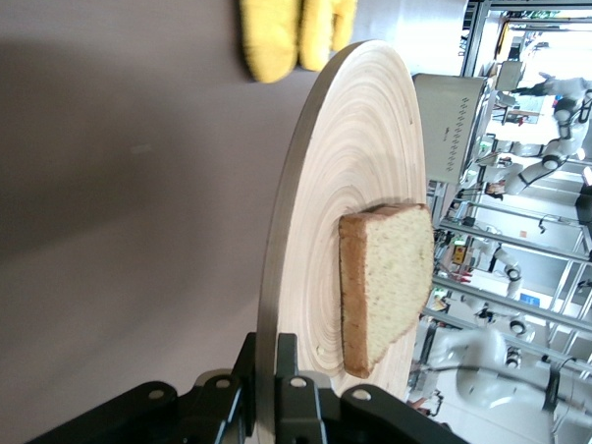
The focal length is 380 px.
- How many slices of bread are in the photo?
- Just one
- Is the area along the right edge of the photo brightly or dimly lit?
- The area along the right edge is brightly lit.
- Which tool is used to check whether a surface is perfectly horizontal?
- A spirit level
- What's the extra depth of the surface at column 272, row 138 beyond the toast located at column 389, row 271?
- 0.164 metres
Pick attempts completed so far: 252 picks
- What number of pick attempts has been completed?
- So far, 252 picks have been completed.
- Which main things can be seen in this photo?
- Bread, round wooden board, black gripper, yellow objects, robot arms, metal frames
